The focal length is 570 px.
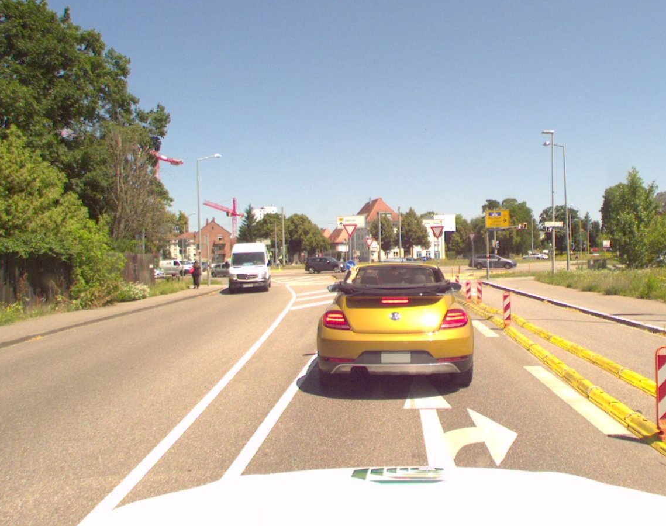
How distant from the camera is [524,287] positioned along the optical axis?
24.4m

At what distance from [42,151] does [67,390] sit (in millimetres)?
20353

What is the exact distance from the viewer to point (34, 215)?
22.1 m

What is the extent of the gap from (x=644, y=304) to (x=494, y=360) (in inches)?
347

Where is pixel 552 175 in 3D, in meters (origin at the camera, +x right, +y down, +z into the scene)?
(12.26, -4.80, 30.10)

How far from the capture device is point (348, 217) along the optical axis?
119ft

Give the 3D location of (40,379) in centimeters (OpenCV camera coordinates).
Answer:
(-402, 160, 843)

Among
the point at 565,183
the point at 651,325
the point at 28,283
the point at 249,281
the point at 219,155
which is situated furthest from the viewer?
the point at 219,155

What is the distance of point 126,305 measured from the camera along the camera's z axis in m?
21.7

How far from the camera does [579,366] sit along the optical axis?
734 cm

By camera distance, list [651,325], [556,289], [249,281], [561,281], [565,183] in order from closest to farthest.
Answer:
1. [651,325]
2. [556,289]
3. [561,281]
4. [249,281]
5. [565,183]

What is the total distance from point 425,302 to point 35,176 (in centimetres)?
2085

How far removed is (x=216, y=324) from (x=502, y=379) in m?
9.07

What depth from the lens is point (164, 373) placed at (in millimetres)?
8203

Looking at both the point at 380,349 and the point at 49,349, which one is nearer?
the point at 380,349

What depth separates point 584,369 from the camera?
720cm

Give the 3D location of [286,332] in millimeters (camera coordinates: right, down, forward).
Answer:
(-901, 1425, 12079)

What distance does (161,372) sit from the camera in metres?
8.30

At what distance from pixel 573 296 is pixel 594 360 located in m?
11.6

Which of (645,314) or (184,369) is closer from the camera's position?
(184,369)

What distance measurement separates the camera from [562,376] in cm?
680

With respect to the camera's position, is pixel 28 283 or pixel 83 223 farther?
pixel 83 223

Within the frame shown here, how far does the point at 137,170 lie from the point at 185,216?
18.3 meters
